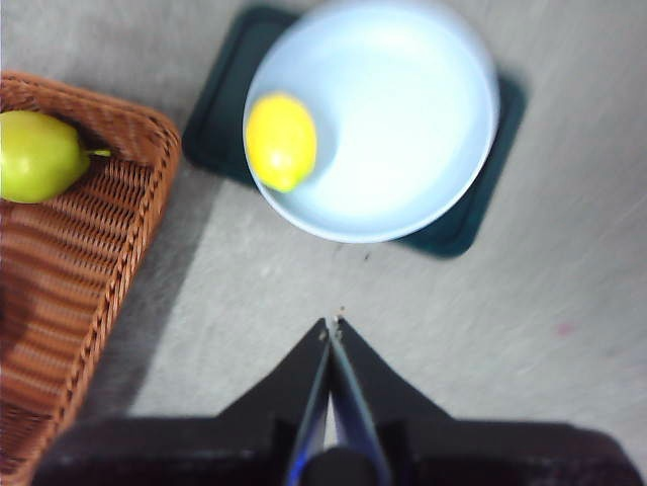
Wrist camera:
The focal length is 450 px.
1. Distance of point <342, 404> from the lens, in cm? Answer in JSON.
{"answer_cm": 10.6}
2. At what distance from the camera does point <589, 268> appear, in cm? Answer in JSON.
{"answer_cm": 35.2}
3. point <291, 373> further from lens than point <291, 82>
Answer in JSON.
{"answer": false}
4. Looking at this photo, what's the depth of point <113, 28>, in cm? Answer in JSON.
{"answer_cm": 44.0}
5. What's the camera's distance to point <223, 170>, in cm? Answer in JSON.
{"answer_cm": 39.6}
